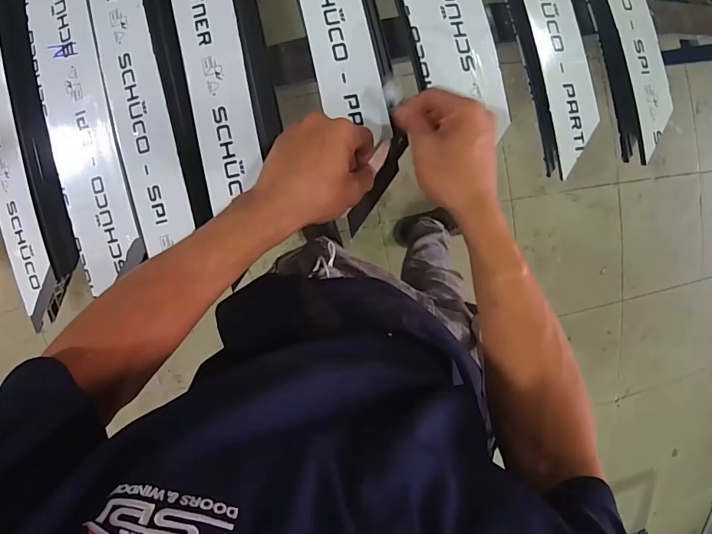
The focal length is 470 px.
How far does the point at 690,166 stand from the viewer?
1330 mm

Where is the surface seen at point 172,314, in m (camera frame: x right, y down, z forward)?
(-0.139, 0.035, 0.340)

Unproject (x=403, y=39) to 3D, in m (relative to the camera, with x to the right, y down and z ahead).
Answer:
(0.061, -0.257, 0.491)

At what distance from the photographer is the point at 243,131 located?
0.456 m

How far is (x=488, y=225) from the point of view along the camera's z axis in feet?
1.233

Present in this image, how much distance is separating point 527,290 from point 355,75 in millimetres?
262

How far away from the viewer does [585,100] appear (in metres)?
0.459

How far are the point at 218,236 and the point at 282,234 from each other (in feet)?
0.167

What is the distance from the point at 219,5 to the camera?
0.418m

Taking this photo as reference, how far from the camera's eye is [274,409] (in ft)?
0.868

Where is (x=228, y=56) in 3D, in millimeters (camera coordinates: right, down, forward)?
(-122, -217, 433)

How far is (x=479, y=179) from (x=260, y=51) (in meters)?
0.279

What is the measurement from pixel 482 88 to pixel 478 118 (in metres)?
0.101

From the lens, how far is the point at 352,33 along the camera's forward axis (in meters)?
0.436

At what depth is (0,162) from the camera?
1.433ft

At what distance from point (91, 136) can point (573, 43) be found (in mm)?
535

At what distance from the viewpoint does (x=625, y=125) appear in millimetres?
503

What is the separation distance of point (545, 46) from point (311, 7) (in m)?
0.250
